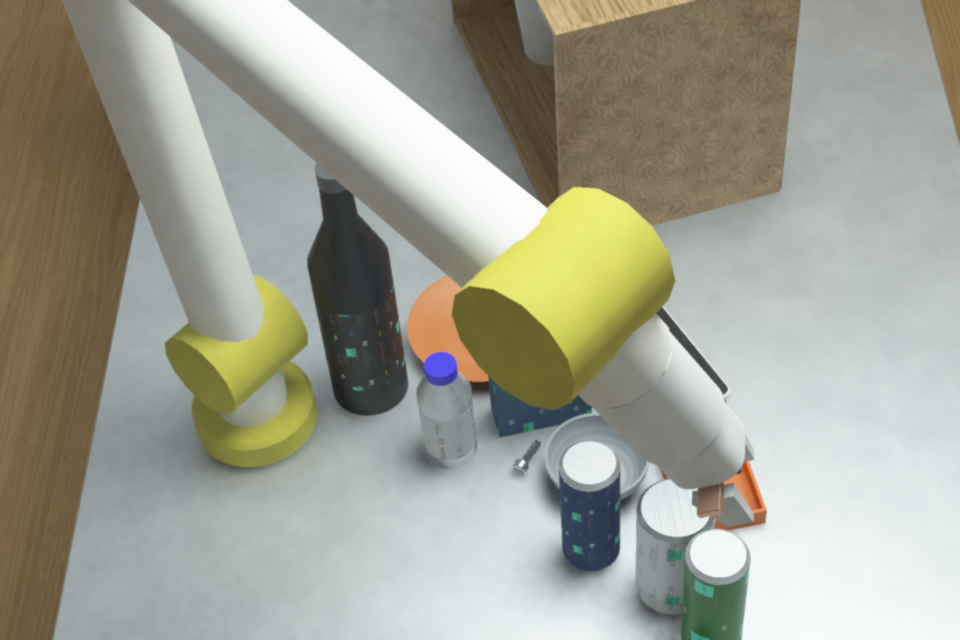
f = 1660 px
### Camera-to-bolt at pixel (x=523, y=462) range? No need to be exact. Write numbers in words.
one hundred fifty-six centimetres

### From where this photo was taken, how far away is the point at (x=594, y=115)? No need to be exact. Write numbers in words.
one hundred sixty-three centimetres

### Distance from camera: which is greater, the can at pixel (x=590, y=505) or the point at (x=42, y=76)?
the point at (x=42, y=76)

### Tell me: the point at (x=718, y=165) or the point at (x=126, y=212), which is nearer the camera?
the point at (x=718, y=165)

